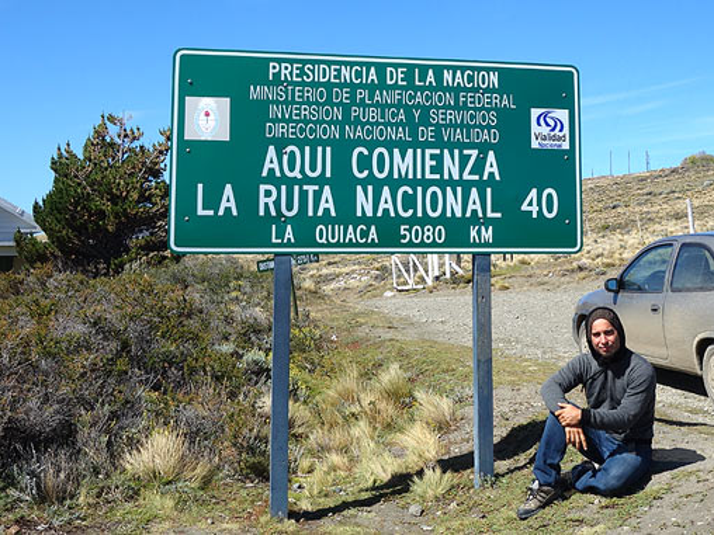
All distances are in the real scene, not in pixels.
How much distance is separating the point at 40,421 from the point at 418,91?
12.1ft

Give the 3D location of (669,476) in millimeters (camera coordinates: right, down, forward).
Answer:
(1817, 1220, 4658)

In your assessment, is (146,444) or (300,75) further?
(146,444)

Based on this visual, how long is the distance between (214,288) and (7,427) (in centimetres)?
1139

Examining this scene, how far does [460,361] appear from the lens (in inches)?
386

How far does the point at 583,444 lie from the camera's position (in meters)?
4.57

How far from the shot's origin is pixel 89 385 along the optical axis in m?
7.18

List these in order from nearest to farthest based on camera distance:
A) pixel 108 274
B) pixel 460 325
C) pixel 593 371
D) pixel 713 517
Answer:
pixel 713 517 → pixel 593 371 → pixel 460 325 → pixel 108 274

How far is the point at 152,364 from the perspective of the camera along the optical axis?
8367 millimetres

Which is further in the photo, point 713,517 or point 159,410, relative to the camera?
point 159,410

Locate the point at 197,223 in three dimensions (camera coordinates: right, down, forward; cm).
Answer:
(-98, -27, 523)

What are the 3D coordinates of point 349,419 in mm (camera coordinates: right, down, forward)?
(-67, 1451, 7947)

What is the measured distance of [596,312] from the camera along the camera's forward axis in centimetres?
456

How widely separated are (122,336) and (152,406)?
1603mm

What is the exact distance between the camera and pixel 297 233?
5.28 metres

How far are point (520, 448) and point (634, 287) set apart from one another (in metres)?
2.82

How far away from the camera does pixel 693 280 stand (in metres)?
7.24

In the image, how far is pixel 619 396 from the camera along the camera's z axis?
459 cm

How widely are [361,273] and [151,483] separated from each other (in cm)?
2982

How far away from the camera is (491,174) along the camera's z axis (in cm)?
543

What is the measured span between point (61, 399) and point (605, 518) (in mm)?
4406

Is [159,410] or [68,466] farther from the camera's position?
[159,410]

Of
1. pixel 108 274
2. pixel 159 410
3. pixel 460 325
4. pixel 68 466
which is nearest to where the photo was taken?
pixel 68 466
